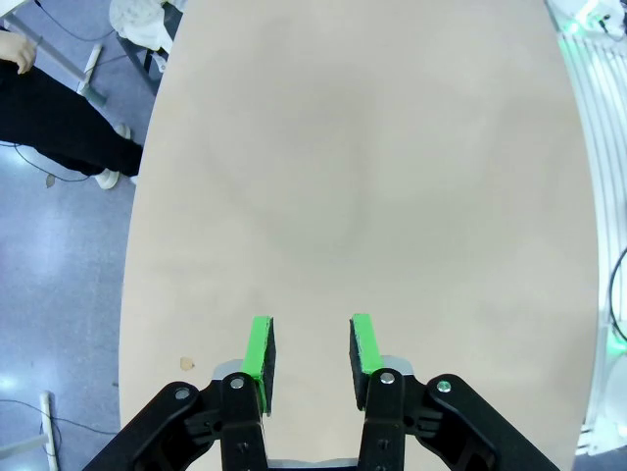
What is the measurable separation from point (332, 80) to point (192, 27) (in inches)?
10.10

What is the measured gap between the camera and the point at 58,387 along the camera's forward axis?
1.36 m

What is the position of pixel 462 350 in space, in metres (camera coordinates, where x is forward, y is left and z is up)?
(0.351, -0.163, -0.118)

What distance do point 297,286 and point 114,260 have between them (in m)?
1.33

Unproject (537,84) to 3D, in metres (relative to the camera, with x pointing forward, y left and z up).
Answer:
(0.384, -0.307, 0.214)

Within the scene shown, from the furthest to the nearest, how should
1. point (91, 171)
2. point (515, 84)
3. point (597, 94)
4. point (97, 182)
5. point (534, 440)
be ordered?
point (97, 182), point (91, 171), point (597, 94), point (515, 84), point (534, 440)

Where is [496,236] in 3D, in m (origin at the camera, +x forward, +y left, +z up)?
(0.364, -0.207, 0.006)

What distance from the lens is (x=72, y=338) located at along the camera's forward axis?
1378 millimetres

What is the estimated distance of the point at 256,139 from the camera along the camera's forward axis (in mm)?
418

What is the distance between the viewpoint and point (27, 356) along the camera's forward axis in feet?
4.62

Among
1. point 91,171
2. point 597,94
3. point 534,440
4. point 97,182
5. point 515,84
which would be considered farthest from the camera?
point 97,182

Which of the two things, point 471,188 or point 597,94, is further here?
point 597,94

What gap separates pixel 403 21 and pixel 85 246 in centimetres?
159.7

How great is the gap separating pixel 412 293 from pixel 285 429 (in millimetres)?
207

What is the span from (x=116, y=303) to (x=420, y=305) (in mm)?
1410

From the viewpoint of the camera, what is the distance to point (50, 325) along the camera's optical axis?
140.8cm

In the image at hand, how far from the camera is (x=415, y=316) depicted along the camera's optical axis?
0.36 metres

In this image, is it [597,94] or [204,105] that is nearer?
[204,105]

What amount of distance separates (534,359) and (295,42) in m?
0.50

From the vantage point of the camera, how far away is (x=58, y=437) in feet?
4.33

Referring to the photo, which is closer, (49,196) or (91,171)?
(91,171)

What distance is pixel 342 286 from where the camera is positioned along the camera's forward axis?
37.9 cm

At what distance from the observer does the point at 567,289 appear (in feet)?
1.12
